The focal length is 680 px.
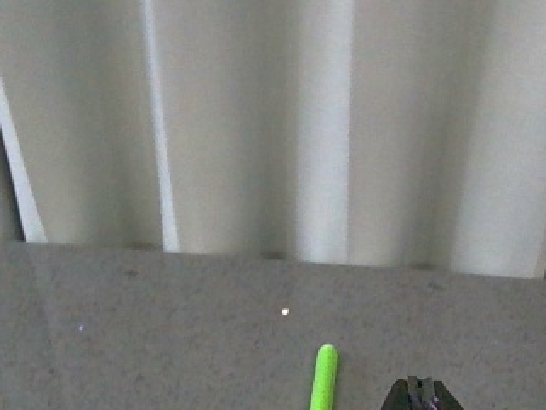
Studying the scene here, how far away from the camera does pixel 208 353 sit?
1.777ft

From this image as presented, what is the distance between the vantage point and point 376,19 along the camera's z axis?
1.765 ft

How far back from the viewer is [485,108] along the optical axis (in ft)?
1.877

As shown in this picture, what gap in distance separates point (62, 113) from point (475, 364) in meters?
0.416

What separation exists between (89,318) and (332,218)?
23.2cm

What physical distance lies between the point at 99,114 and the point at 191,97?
4.08 inches

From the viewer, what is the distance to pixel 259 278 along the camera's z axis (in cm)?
64.4

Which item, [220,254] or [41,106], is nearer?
[41,106]

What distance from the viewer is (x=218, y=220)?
66.0 cm

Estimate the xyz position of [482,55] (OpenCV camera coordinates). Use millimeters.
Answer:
(173, -123, 557)

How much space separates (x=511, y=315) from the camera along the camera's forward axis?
0.582 metres

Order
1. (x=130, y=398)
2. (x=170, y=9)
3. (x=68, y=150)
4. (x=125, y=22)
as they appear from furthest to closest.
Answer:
1. (x=68, y=150)
2. (x=125, y=22)
3. (x=170, y=9)
4. (x=130, y=398)

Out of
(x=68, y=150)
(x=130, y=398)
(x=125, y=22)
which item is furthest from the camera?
(x=68, y=150)

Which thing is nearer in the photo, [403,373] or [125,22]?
[403,373]

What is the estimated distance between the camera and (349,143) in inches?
23.07

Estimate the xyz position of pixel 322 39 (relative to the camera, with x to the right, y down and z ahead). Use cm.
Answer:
(4.1, -13.3, 56.3)

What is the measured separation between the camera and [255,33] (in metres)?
0.581

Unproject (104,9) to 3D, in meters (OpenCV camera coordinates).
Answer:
(-0.138, -0.161, 0.595)

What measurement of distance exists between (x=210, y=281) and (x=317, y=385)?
19.0cm

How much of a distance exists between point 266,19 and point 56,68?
18.3 cm

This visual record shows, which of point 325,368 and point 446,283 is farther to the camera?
point 446,283

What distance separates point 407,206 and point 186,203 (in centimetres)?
20.5

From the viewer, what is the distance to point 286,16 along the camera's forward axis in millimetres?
573
